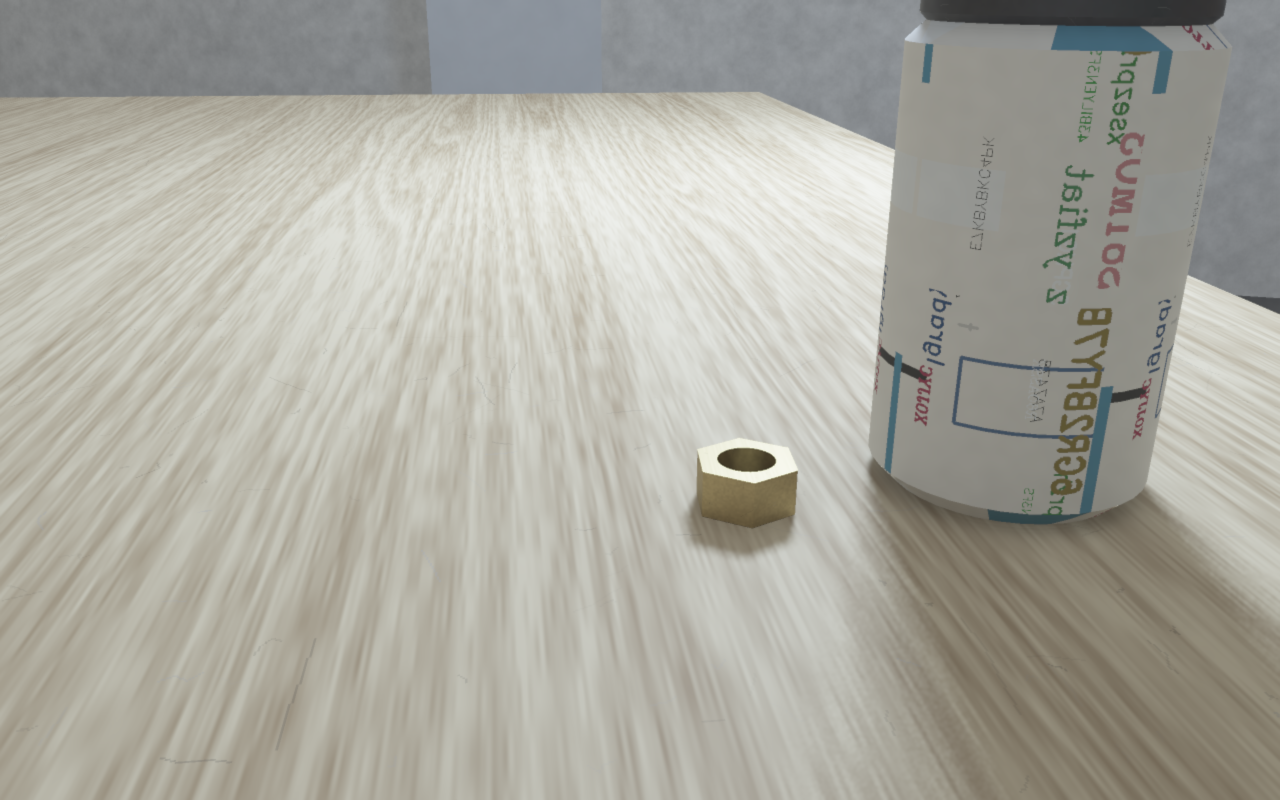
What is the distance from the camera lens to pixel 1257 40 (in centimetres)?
270.1

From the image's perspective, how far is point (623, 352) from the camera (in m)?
0.420

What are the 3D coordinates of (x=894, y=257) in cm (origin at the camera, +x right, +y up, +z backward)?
(6.9, 3.9, -29.0)

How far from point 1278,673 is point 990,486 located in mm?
78

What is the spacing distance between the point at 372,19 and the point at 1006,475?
330.9 centimetres

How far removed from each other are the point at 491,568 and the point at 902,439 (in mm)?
118

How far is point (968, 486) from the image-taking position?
28.4cm

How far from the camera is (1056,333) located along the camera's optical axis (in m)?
0.263

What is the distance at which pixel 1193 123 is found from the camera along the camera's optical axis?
0.821 ft

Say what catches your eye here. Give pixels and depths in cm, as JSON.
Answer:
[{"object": "nut", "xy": [746, 489], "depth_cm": 28.2}]

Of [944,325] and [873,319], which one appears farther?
[873,319]

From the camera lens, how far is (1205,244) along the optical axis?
9.509 feet

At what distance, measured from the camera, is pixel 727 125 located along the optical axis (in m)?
1.079

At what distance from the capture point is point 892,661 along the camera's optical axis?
230 mm

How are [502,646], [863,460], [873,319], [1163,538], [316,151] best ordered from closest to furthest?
[502,646]
[1163,538]
[863,460]
[873,319]
[316,151]

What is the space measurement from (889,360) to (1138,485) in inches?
2.94

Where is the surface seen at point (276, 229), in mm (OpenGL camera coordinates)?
(-211, 99, -623)

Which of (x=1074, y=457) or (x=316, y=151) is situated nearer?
(x=1074, y=457)
